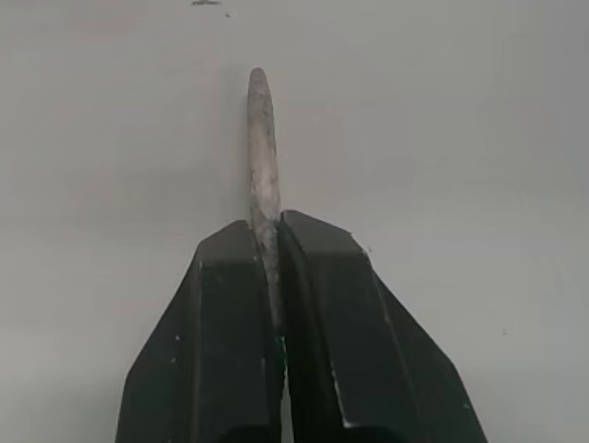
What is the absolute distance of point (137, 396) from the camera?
6.5cm

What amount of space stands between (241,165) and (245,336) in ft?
0.16

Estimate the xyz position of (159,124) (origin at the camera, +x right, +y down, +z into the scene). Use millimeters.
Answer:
(-26, -18, 115)

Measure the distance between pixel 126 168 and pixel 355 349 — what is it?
0.201 feet

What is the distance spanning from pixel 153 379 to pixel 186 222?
0.138 ft

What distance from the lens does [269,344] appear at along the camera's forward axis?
0.07 meters

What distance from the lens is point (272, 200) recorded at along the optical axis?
0.10 metres

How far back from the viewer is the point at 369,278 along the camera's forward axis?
0.248 feet

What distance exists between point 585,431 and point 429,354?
0.04 m

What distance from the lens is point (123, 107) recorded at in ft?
0.38

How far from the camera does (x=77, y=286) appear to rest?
0.328 ft

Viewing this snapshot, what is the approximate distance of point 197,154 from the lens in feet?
0.36

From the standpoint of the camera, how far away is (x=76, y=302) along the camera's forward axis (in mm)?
99

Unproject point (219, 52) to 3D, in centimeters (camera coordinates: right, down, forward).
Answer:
(-1.5, -3.5, 12.4)

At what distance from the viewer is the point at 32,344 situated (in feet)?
0.31

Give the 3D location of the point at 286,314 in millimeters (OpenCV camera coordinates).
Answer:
(-1, 12, 83)
